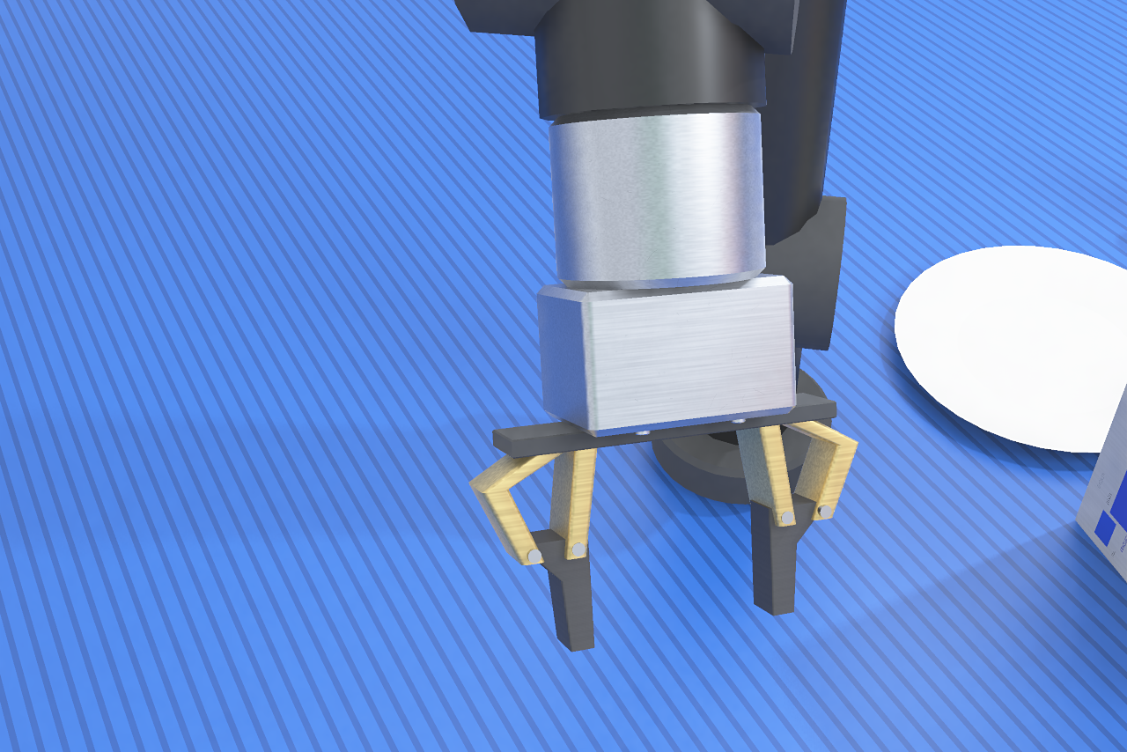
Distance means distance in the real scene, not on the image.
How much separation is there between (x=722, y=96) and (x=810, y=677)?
49.3 cm

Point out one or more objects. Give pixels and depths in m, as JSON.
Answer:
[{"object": "plate", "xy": [1021, 342], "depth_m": 0.991}]

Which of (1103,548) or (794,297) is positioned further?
(1103,548)

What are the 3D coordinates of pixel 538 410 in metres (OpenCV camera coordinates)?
(-0.019, 0.026, 0.962)

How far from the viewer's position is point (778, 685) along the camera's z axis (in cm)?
78.5

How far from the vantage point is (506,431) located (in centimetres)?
42.0

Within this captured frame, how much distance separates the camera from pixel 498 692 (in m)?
0.788

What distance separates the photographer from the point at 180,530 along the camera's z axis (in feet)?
2.918

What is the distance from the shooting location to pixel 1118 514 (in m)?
0.821

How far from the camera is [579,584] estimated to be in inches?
16.64

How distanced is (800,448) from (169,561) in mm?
436

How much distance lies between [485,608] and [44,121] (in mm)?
756

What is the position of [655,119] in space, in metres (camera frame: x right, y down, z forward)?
(0.028, -0.077, 0.386)

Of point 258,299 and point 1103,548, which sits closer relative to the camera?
point 1103,548

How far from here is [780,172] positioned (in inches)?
29.43

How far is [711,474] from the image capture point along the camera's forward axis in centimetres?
87.1

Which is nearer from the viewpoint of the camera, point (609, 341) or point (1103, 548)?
point (609, 341)

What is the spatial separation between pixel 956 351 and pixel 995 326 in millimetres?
47
